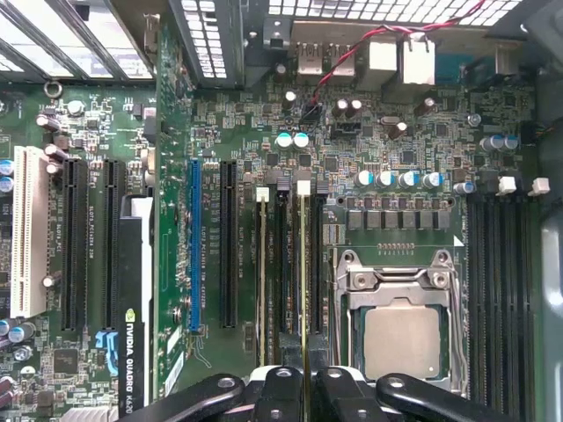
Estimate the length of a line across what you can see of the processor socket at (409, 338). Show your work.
True span ≈ 4.4 cm
Endpoints: (363, 338), (440, 338)
Span in pixels = 440 - 363 = 77 px
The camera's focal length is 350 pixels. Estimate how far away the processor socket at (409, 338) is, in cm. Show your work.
Distance from the camera = focal length · true span / span in pixels = 350 · 4.4 / 77 = 20.0 cm
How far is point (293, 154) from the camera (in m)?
0.199
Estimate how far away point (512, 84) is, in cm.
21.1
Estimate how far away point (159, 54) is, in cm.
12.5
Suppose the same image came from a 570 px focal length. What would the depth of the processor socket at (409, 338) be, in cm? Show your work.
Distance from the camera = focal length · true span / span in pixels = 570 · 4.4 / 77 = 32.6 cm
